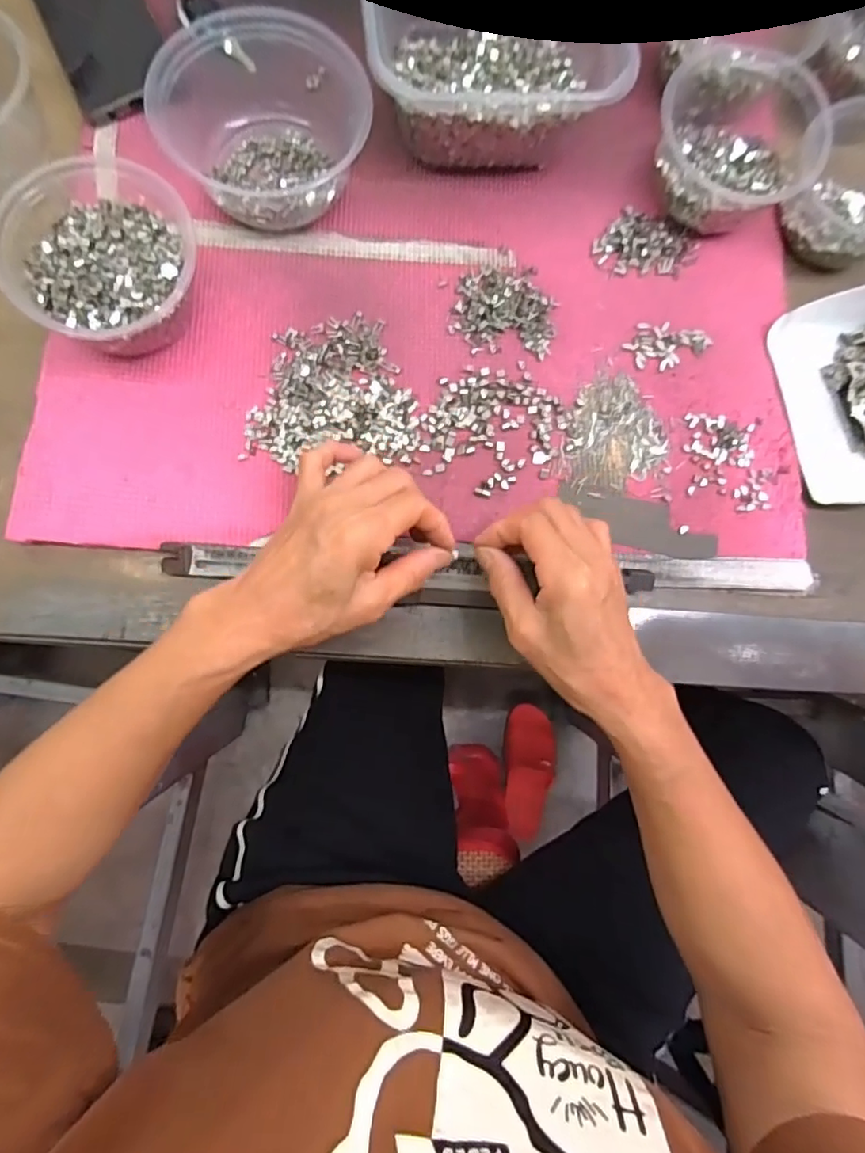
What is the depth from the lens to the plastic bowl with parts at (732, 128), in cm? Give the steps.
Edges: (727, 43), (727, 233)
Actual size parallel to the image plane: about 13.8 cm
Size in pixels = 233 - 43 = 190 px
Focal length: about 560 px
Depth = focal length * actual size / size in pixels = 560 * 13.8 / 190 = 40.7 cm
